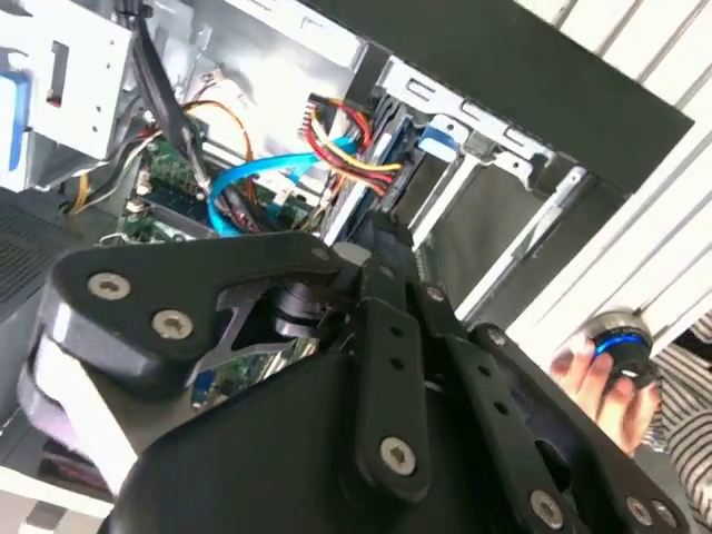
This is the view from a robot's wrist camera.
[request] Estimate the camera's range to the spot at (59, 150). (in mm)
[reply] It's 235 mm away.
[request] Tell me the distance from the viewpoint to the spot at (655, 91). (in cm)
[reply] About 33.2 cm from the camera.
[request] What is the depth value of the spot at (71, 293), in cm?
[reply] It's roughly 6.6 cm from the lens.
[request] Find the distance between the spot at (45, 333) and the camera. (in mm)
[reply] 67 mm from the camera.
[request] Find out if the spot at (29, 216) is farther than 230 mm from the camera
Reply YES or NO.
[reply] YES.
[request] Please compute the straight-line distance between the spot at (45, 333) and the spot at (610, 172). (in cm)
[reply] About 20.1 cm apart.
